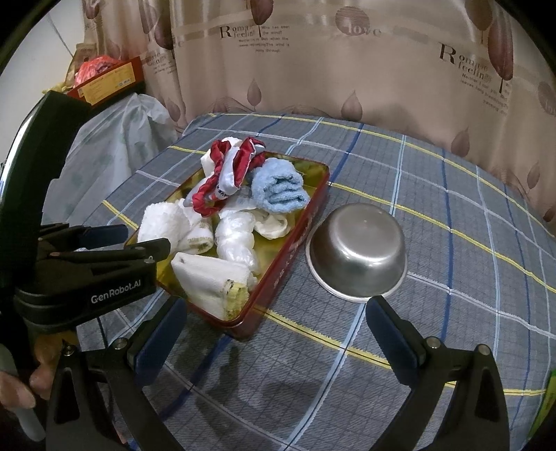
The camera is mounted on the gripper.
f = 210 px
Planning a pinch grasp: is the light blue fluffy cloth at [277, 185] narrower than the 8 centimetres finger gap? yep
depth from camera for the plaid sheet at [313, 381] 15.5 centimetres
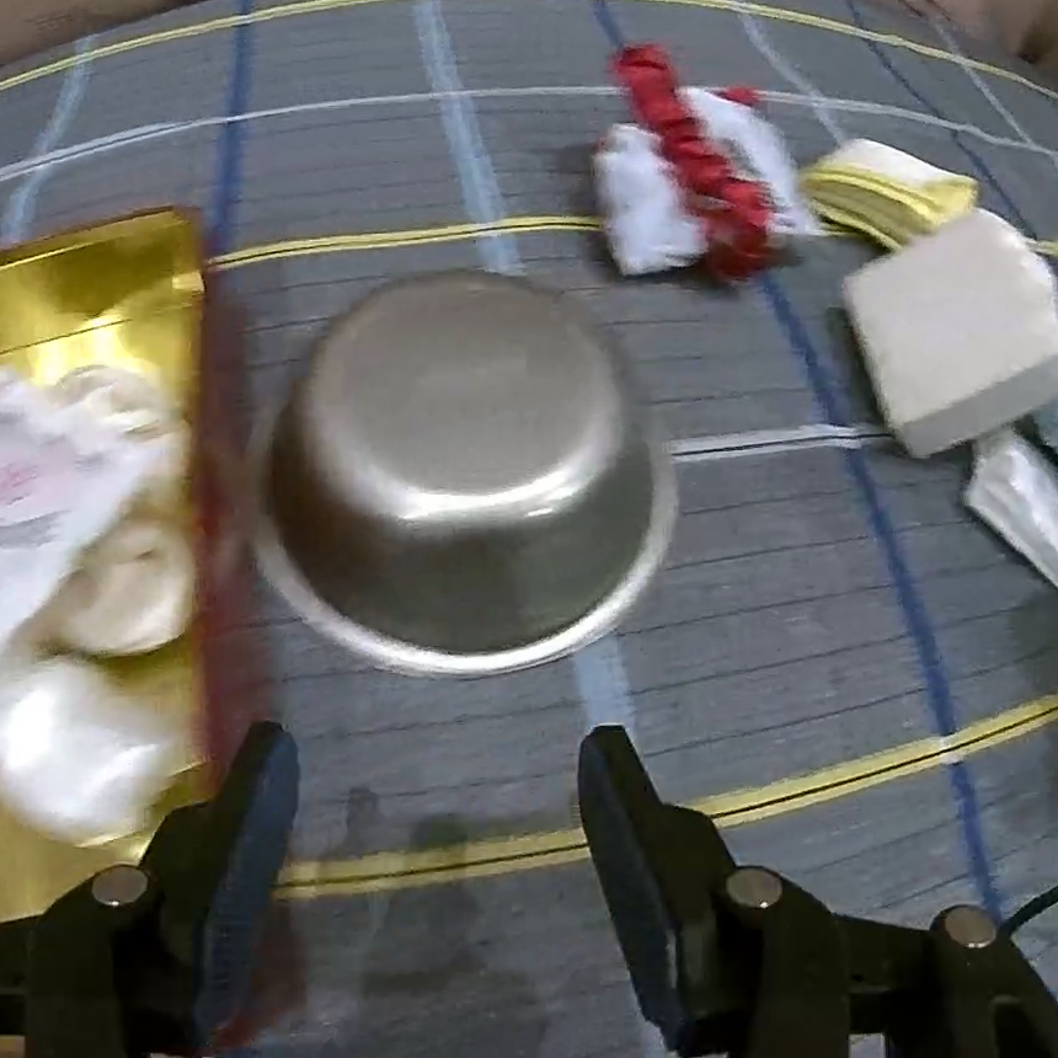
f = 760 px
Planning a pinch grasp: is the metal bowl at [464, 491] narrower than the 20 centimetres finger gap? yep
depth from camera for the metal bowl at [464, 491] 17.7 centimetres
